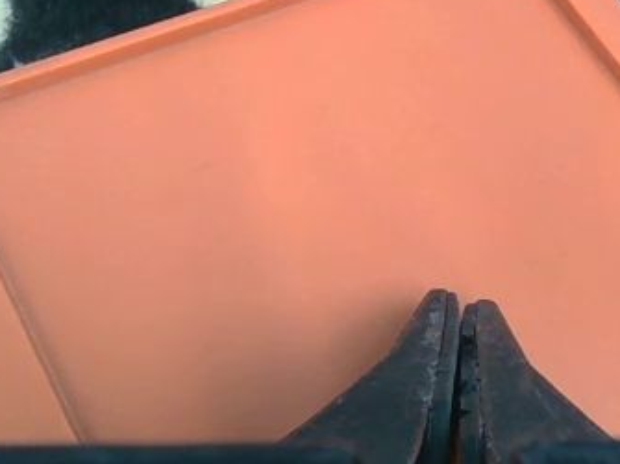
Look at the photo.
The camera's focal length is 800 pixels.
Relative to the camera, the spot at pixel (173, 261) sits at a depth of 6.1 in.
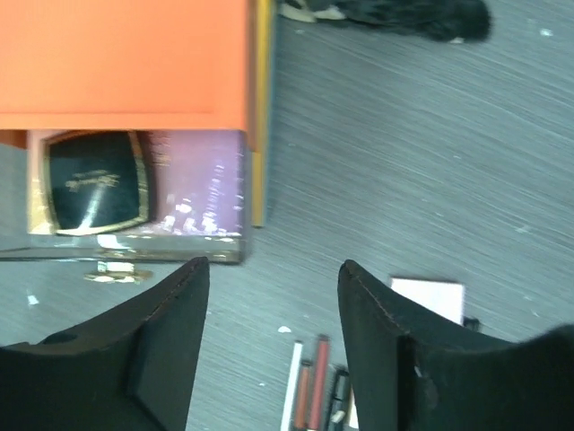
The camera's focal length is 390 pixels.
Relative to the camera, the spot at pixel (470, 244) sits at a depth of 16.2 in.
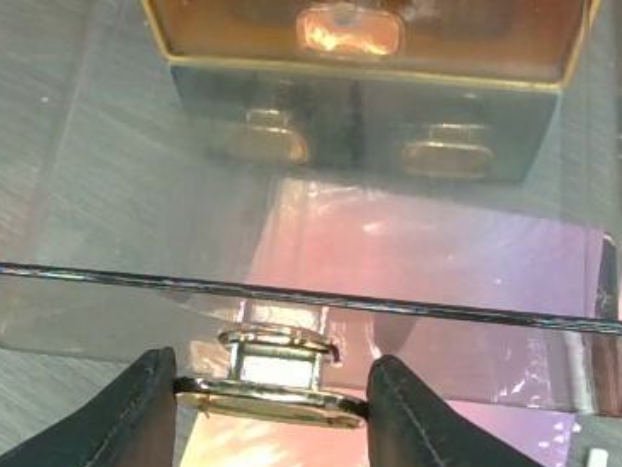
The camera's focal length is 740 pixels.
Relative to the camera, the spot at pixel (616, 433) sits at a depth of 12.1 in.
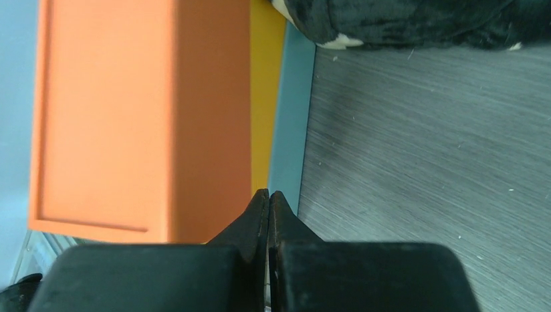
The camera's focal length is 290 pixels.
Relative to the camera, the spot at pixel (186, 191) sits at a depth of 5.9 in.
